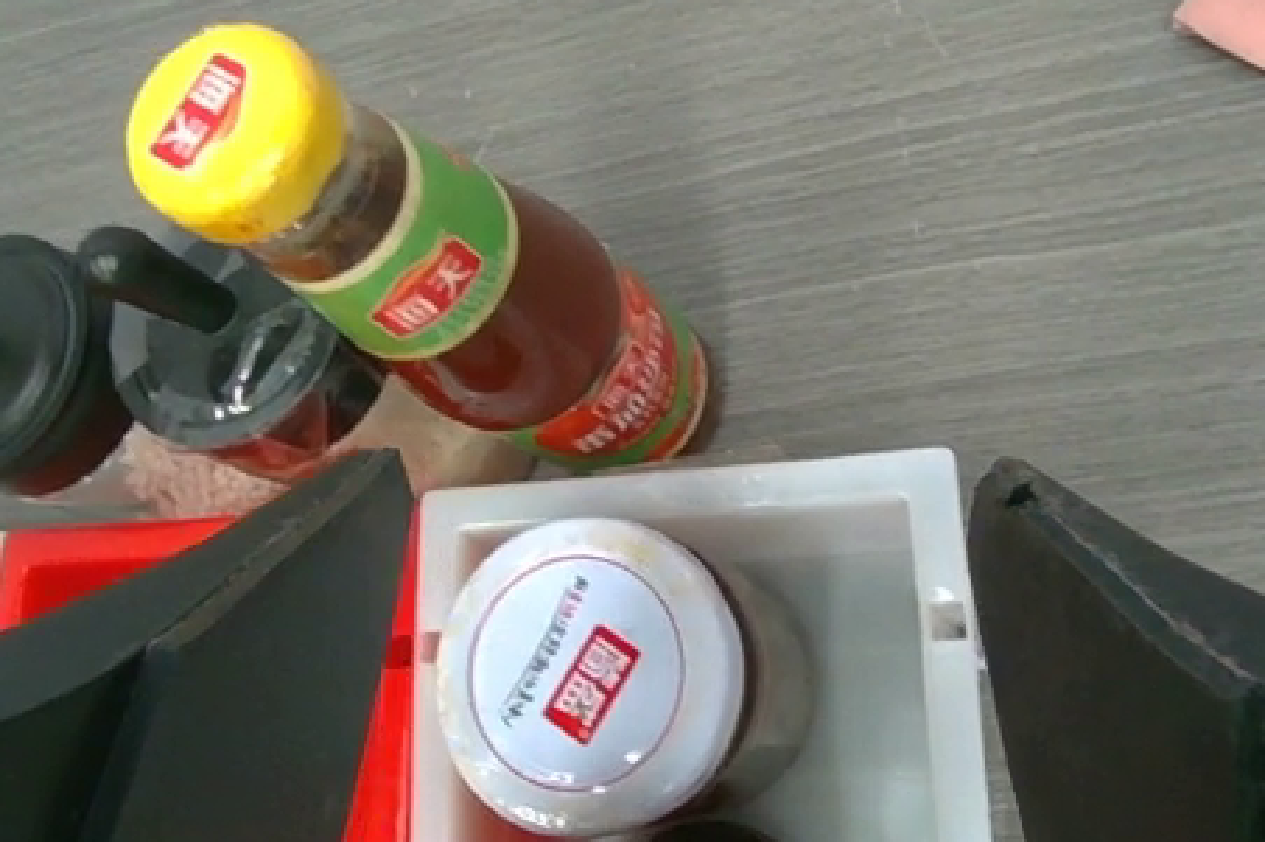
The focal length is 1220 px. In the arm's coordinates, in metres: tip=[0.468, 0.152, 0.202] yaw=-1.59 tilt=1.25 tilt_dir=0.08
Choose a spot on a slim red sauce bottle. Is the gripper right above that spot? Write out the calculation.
Slim red sauce bottle: pixel (465, 281)
Spot straight below the gripper: (898, 644)
Gap right in the picture ≈ -0.055 m
Gap up in the picture ≈ 0.052 m
Picture right, in the arm's axes = (cos(yaw), sin(yaw)) = (cos(-1.59), sin(-1.59)) = (-0.019, -1.000)
Picture up, in the arm's axes = (-sin(yaw), cos(yaw)) = (1.000, -0.019)
Move = gap right * picture right + gap up * picture up = -0.055 * (-0.019, -1.000) + 0.052 * (1.000, -0.019) = (0.053, 0.054) m
New position = tip + move = (0.468, 0.152) + (0.053, 0.054) = (0.521, 0.206) m
Length of the move = sqrt(0.053^2 + 0.054^2) = 0.076 m
Lined up (within 0.02 m)? 0.076 >= 0.02, so no
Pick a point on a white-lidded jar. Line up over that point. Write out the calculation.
White-lidded jar: pixel (622, 658)
Spot straight below the gripper: (898, 644)
Gap right in the picture ≈ -0.040 m
Gap up in the picture ≈ -0.012 m
Picture right, in the arm's axes = (cos(yaw), sin(yaw)) = (cos(-1.59), sin(-1.59)) = (-0.019, -1.000)
Picture up, in the arm's axes = (-sin(yaw), cos(yaw)) = (1.000, -0.019)
Move = gap right * picture right + gap up * picture up = -0.040 * (-0.019, -1.000) + (-0.012) * (1.000, -0.019) = (-0.011, 0.040) m
New position = tip + move = (0.468, 0.152) + (-0.011, 0.040) = (0.457, 0.192) m
Length of the move = sqrt((-0.011)^2 + 0.040^2) = 0.041 m
Lined up to begin with (within 0.02 m)? 0.041 >= 0.02, so no
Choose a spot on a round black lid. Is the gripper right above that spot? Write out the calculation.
Round black lid: pixel (4, 407)
Spot straight below the gripper: (898, 644)
Gap right in the picture ≈ -0.189 m
Gap up in the picture ≈ 0.049 m
Picture right, in the arm's axes = (cos(yaw), sin(yaw)) = (cos(-1.59), sin(-1.59)) = (-0.019, -1.000)
Picture up, in the arm's axes = (-sin(yaw), cos(yaw)) = (1.000, -0.019)
Move = gap right * picture right + gap up * picture up = -0.189 * (-0.019, -1.000) + 0.049 * (1.000, -0.019) = (0.053, 0.188) m
New position = tip + move = (0.468, 0.152) + (0.053, 0.188) = (0.521, 0.340) m
Length of the move = sqrt(0.053^2 + 0.188^2) = 0.195 m
Lined up (within 0.02 m)? 0.195 >= 0.02, so no
